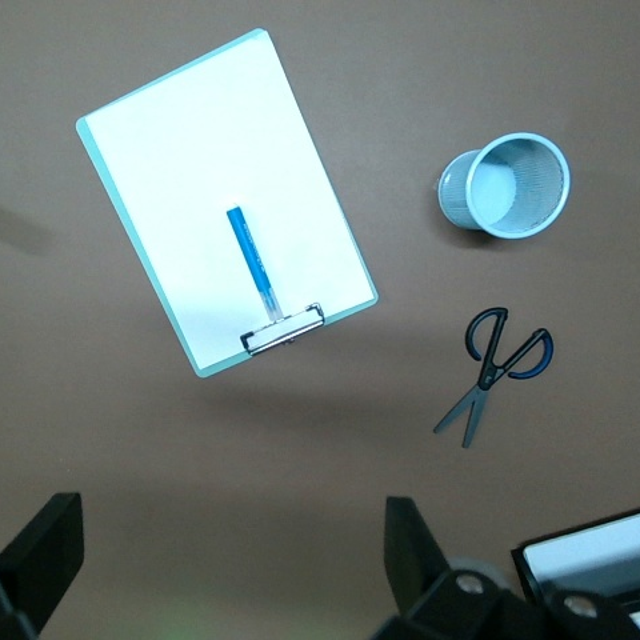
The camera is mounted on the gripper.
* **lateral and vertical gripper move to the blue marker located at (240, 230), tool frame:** left: 2 centimeters, up: 11 centimeters
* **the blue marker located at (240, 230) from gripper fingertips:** 41 centimeters
